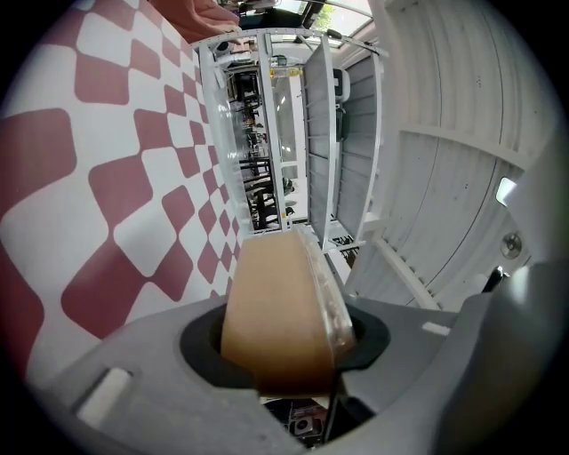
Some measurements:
pixel column 340, row 189 depth estimate (m): 1.86
d(pixel column 199, row 243, pixel column 284, row 158) (m): 8.94
sensor-to-pixel column 353, row 129 distance (m): 1.21
pixel column 284, row 158 camera range (m): 8.06
range delta pixel column 283, row 112 minus pixel column 199, row 243 (m): 5.98
camera depth of pixel column 351, row 129 (m): 1.23
lens-to-pixel column 345, row 203 distance (m): 1.77
